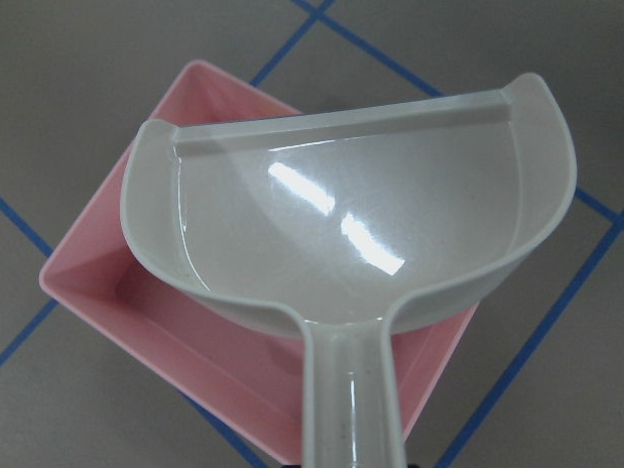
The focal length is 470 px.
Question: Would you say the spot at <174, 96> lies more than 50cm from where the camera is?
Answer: nope

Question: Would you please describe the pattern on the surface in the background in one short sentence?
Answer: It is grey with straight blue lines crossing it like a grid.

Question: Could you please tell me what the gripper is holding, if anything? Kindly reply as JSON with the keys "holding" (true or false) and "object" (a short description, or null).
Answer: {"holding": true, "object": "pale whitish dustpan-like scoop with a handle"}

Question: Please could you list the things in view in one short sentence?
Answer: A pale whitish dustpan-like scoop and a pink open bin are in view on a grey surface with blue lines.

